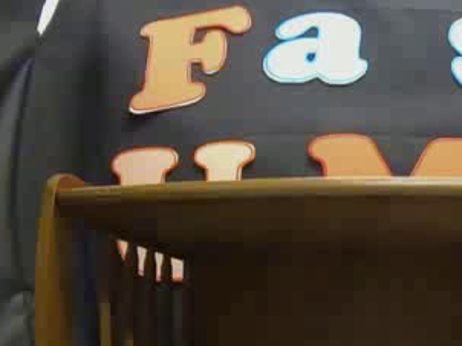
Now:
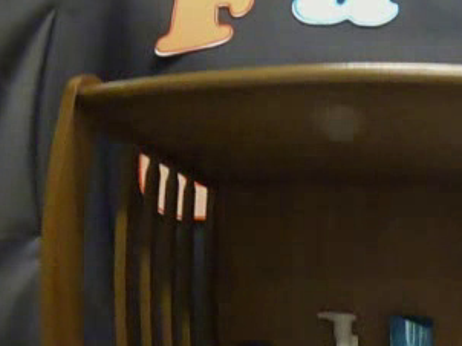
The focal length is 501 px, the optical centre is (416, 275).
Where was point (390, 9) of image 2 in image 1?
[359, 66]
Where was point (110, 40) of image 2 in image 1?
[86, 93]
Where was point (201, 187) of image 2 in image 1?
[177, 261]
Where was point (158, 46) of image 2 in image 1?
[133, 103]
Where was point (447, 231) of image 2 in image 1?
[413, 300]
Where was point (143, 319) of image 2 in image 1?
out of view
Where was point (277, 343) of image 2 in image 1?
out of view
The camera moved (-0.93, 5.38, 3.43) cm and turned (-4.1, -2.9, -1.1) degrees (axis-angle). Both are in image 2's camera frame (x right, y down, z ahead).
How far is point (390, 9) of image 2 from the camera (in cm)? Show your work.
In image 1: (359, 66)
Lens distortion: too large to triangulate
Depth ≈ 90.7 cm
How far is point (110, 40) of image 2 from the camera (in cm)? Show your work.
In image 1: (86, 93)
Lens distortion: too large to triangulate
Depth ≈ 80.9 cm
